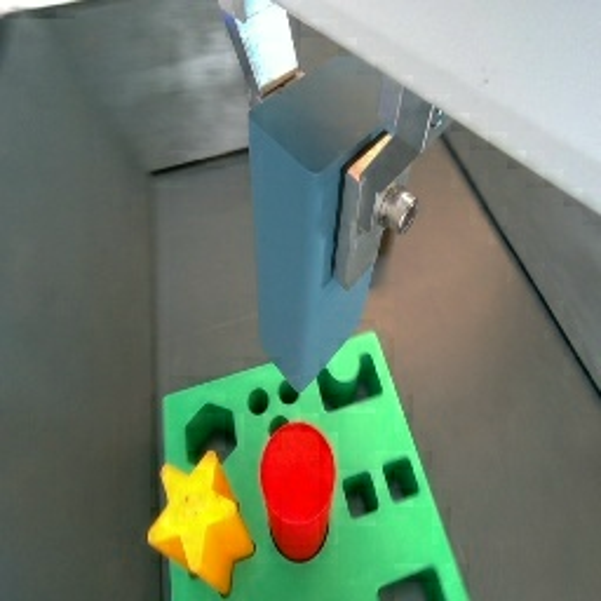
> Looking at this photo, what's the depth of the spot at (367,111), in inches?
5.0 in
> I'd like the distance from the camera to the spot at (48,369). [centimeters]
34.1 cm
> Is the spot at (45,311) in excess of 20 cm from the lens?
yes
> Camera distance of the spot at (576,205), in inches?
18.4 in
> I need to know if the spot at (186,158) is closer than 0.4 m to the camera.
no
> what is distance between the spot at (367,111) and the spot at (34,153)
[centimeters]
46.1 cm
